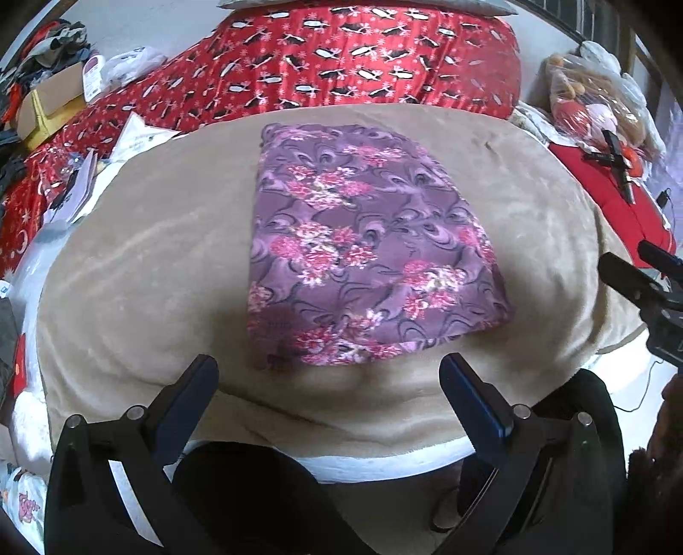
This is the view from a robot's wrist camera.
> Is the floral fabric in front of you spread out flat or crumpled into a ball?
The floral fabric is spread out flat.
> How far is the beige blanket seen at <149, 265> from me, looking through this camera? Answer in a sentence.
The beige blanket seen at <149, 265> sits about 9.2 in away.
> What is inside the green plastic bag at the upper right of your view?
The bag there is clear, not green; it holds reddish and tan items.
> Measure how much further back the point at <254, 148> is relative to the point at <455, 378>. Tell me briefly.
Looks like 9.6 in.
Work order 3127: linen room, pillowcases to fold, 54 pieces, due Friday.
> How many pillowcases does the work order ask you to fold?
The work order asks for 54 pillowcases to be folded.
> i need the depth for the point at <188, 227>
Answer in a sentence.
I'd say 10.1 in.
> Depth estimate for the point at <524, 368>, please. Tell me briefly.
Estimated at 6.4 in.
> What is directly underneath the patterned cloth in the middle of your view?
A plain beige blanket.
